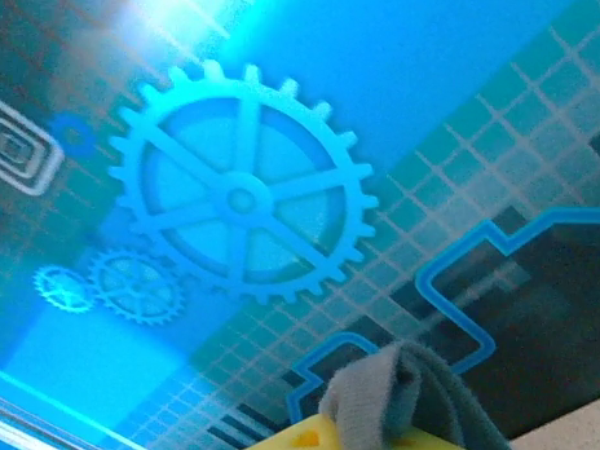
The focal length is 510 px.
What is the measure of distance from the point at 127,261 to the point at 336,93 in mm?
335

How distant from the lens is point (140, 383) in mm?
759

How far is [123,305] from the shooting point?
67.4 cm

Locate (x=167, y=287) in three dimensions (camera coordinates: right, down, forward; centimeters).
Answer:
(-16.3, 7.8, 64.0)

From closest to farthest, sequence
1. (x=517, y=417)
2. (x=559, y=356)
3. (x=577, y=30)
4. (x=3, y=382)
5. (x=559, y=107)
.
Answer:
1. (x=577, y=30)
2. (x=559, y=107)
3. (x=559, y=356)
4. (x=517, y=417)
5. (x=3, y=382)

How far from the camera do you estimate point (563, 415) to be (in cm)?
61.5

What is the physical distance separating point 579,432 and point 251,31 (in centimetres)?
58.4

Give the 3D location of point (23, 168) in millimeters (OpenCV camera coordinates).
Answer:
(-299, -60, 580)

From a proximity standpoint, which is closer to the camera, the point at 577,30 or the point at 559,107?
the point at 577,30

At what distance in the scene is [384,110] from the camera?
1.514 ft

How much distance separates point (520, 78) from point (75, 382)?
0.74m

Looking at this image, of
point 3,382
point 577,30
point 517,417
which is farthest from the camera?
point 3,382

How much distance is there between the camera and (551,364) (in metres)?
0.58

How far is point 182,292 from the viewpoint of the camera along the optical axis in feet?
2.10

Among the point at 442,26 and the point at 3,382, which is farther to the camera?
the point at 3,382

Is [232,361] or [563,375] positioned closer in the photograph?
[563,375]

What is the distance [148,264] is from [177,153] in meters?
0.16

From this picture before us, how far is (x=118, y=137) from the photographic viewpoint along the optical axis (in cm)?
53.6

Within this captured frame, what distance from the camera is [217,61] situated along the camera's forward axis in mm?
471

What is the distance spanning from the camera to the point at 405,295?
0.57m

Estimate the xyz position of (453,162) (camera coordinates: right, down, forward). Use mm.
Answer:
(146, -59, 473)

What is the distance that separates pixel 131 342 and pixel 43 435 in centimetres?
29.9

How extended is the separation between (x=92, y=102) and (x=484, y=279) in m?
0.44
